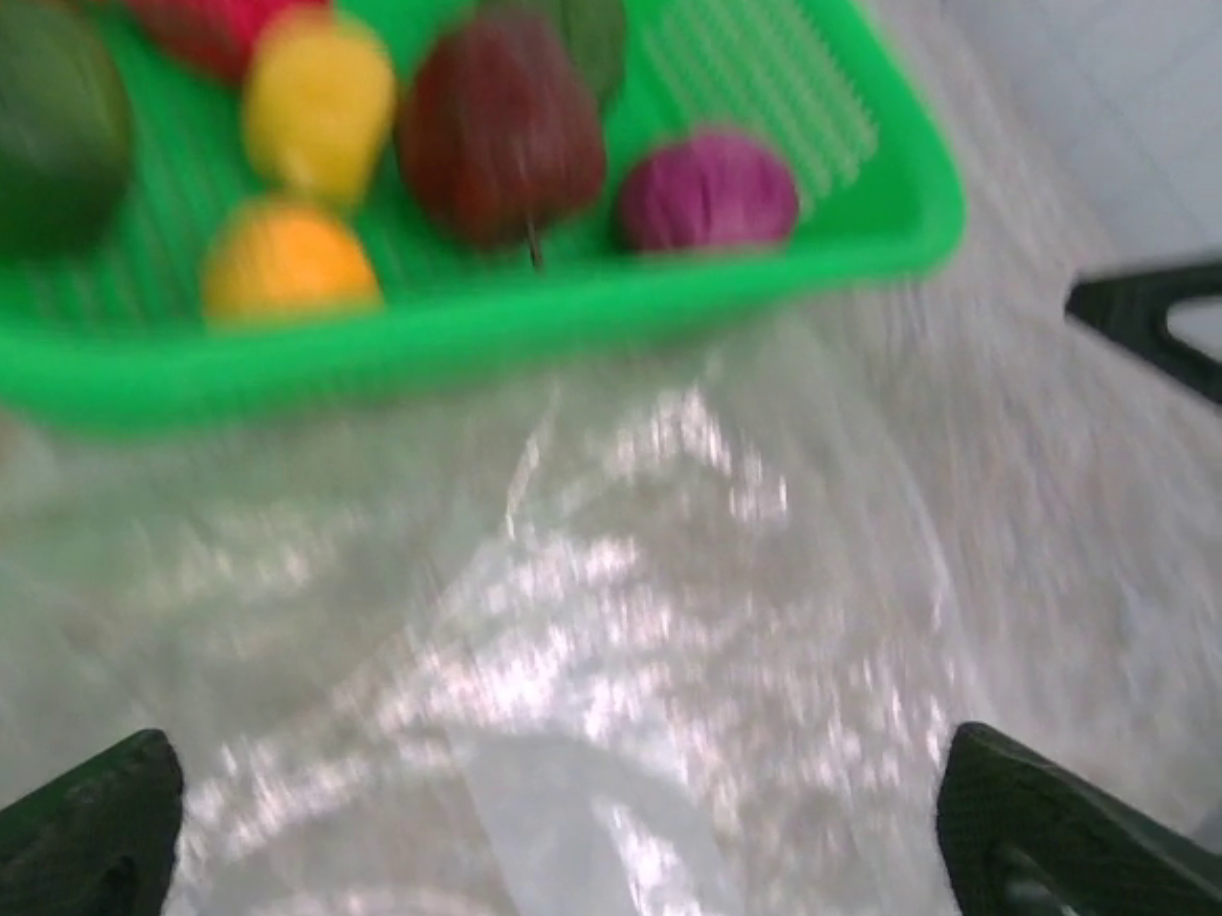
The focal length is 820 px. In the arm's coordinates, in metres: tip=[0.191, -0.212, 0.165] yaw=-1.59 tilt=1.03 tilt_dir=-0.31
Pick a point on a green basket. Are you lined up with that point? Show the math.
Green basket: pixel (464, 307)
Where the gripper would land, going straight down: (311, 856)
Error right in the image ~ 0.008 m
Error up in the image ~ 0.125 m
Image right, in the arm's axes = (cos(yaw), sin(yaw)) = (cos(-1.59), sin(-1.59)) = (-0.019, -1.000)
Image up, in the arm's axes = (-sin(yaw), cos(yaw)) = (1.000, -0.019)
Move = error right * image right + error up * image up = 0.008 * (-0.019, -1.000) + 0.125 * (1.000, -0.019) = (0.125, -0.010) m
Goal = tip + move = (0.191, -0.212) + (0.125, -0.010) = (0.316, -0.222) m
Length of the move = sqrt(0.125**2 + (-0.010)**2) = 0.125 m
Lined up (within 0.02 m)? 0.125 >= 0.02, so no
